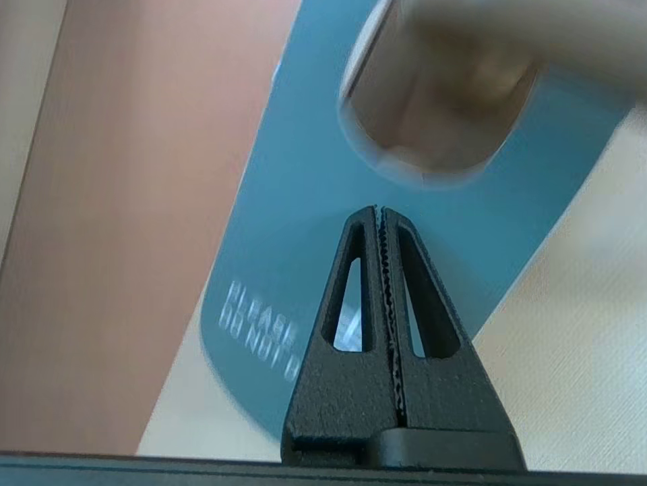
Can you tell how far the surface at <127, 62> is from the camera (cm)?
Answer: 31.7 centimetres
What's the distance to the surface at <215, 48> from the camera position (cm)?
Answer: 26.8 centimetres
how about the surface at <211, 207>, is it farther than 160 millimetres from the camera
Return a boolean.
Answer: True
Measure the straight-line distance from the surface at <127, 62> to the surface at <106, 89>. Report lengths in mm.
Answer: 32 millimetres
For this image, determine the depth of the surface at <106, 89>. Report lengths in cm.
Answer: 33.3 centimetres
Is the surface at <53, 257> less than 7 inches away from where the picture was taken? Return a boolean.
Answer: False
